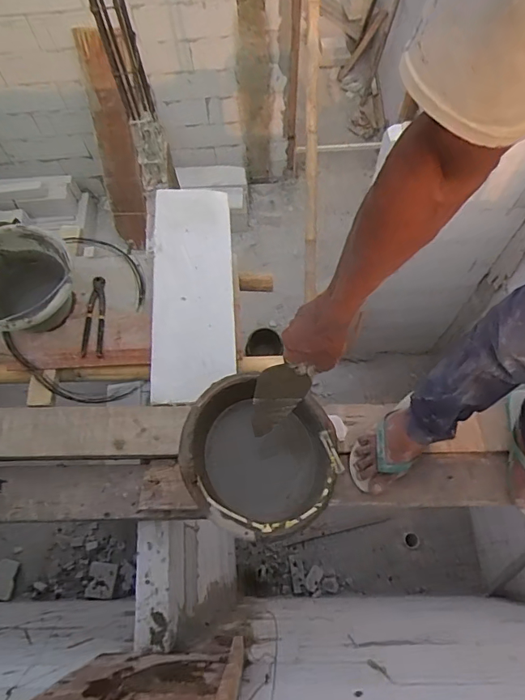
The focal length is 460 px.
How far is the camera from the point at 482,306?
227.4 cm

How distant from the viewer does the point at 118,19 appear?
1275 millimetres

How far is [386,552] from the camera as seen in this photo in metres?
2.64

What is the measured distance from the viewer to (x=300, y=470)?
38.66 inches

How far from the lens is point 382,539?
2661mm

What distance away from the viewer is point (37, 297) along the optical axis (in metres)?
1.17

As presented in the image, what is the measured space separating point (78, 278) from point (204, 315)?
1.162 feet

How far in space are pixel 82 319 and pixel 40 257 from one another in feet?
0.61

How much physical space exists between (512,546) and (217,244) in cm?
207.6

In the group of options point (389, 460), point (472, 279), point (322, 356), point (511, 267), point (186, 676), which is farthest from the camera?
point (472, 279)

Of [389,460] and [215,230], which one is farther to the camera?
[215,230]

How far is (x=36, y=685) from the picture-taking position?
79.5cm

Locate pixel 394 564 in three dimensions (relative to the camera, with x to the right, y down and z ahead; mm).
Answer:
(755, 1221, 2628)

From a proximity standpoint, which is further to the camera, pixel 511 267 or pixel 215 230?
pixel 511 267

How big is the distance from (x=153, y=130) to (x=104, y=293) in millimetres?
601

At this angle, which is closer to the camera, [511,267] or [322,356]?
[322,356]

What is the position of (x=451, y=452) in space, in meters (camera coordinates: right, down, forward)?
(0.419, 0.227, 1.022)

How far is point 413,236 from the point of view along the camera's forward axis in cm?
43.6

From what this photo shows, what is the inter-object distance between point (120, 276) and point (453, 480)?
0.97 metres

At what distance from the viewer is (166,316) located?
1127 mm

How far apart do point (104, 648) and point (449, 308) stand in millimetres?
2232

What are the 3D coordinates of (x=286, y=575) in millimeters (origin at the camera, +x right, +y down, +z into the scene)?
(134, 1266, 2588)

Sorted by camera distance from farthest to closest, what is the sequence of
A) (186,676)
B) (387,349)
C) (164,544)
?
1. (387,349)
2. (164,544)
3. (186,676)
